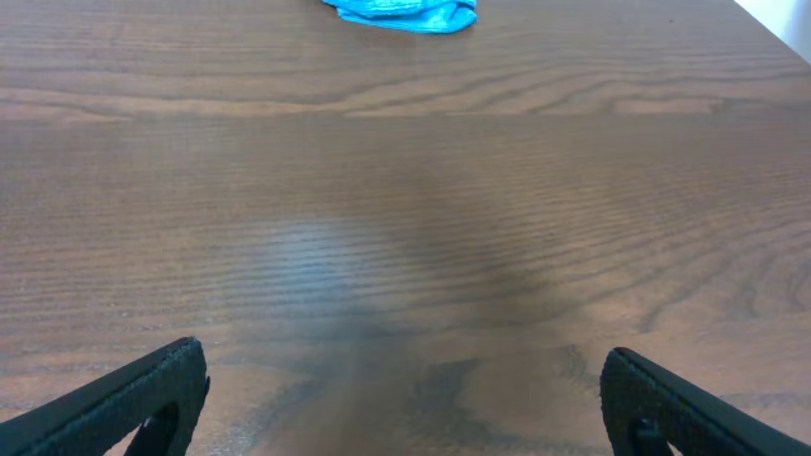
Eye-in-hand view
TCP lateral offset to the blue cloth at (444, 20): Right: 3.6 cm
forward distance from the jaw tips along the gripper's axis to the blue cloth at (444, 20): 34.0 cm
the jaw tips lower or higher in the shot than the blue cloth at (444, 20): Lower
